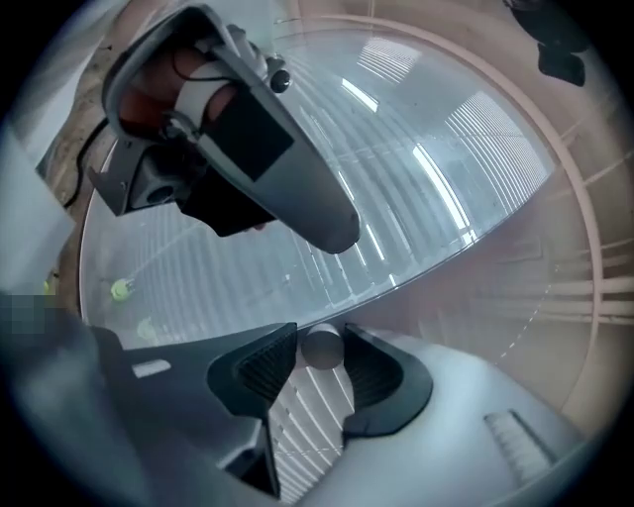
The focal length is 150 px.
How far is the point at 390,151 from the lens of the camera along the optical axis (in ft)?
0.539

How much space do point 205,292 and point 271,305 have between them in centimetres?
9.8

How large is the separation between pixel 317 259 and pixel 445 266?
0.128 metres

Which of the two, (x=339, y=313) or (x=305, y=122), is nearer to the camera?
(x=339, y=313)

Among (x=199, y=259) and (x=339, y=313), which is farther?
(x=199, y=259)

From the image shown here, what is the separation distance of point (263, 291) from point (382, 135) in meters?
0.259

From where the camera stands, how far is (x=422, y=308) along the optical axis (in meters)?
0.115

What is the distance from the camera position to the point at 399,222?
0.146 m

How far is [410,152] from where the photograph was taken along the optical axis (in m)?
0.162

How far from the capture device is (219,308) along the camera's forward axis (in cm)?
16.1

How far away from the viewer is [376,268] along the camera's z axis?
0.142 meters

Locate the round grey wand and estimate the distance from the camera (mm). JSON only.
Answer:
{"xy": [324, 345], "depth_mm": 91}

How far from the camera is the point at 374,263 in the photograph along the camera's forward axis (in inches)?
5.62

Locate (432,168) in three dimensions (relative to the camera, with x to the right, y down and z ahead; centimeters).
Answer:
(15.1, -10.9, 15.5)

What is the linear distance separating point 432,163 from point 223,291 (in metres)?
0.320

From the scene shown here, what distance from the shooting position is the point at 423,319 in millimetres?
116

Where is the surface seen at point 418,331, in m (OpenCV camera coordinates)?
(0.094, 0.076, 0.115)
